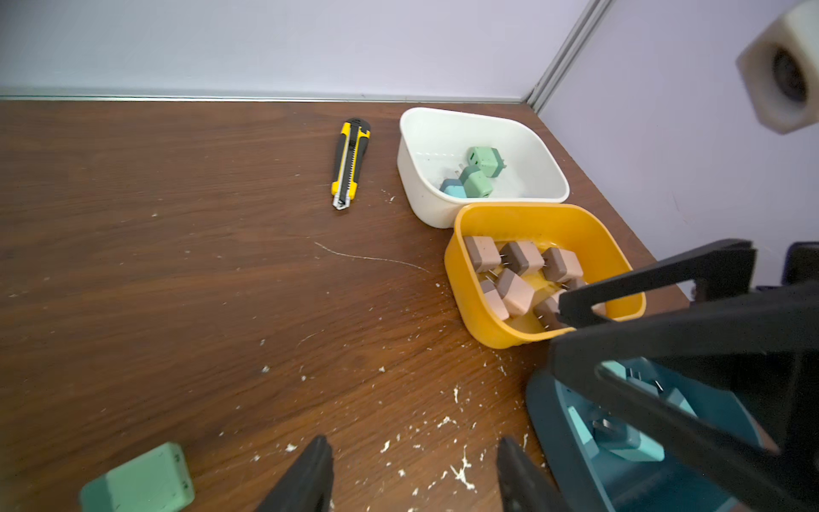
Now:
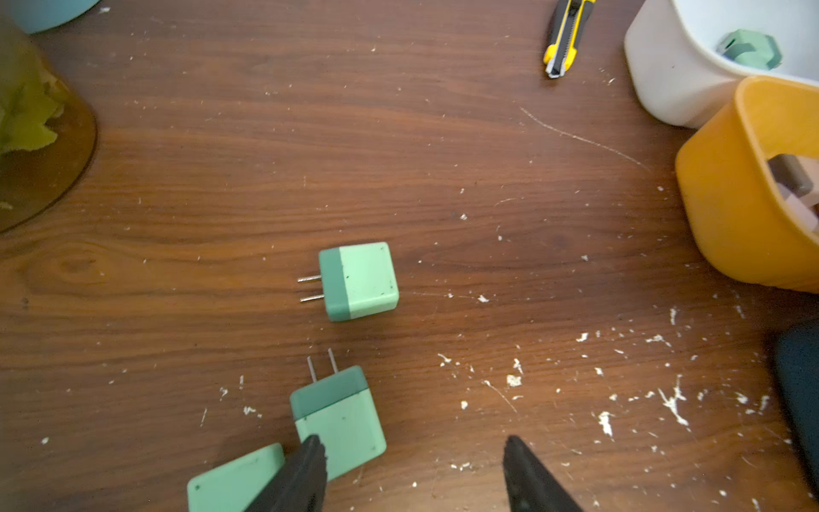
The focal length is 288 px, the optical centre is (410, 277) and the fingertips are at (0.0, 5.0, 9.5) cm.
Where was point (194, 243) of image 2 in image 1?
out of view
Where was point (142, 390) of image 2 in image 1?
out of view
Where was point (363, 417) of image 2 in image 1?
out of view
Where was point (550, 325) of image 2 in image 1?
[356, 447]
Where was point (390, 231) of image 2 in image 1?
[185, 412]
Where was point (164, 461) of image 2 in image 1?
out of view
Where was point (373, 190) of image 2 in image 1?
[162, 373]
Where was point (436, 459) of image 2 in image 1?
out of view
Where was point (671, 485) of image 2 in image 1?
out of view
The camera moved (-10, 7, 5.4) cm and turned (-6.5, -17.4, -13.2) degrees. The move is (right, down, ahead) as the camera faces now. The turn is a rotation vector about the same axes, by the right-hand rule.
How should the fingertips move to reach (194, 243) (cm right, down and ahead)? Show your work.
Match in image 1: out of view, so can't triangulate
Depth by eye ≈ 20.0 cm
Right of the camera = (x - centre x) * depth / focal length = (194 - 410) * 20.0 / 288 = -15.0 cm
Down from the camera = (y - centre y) * depth / focal length = (243 - 277) * 20.0 / 288 = -2.4 cm
From the fingertips = (right, down, depth) - fingertips = (-15.0, -2.4, 20.0) - (0.0, 5.0, 9.5) = (-15.0, -7.4, 10.5) cm
If I closed now, would that point be between the fingertips? no
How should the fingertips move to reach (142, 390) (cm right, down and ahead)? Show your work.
Match in image 1: out of view, so can't triangulate
Depth by eye ≈ 16.8 cm
Right of the camera ≈ -15.7 cm
Down from the camera ≈ 6.1 cm
From the fingertips = (right, down, depth) - fingertips = (-15.7, 6.1, 16.8) - (0.0, 5.0, 9.5) = (-15.7, 1.1, 7.3) cm
If I closed now, would that point be between the fingertips? no
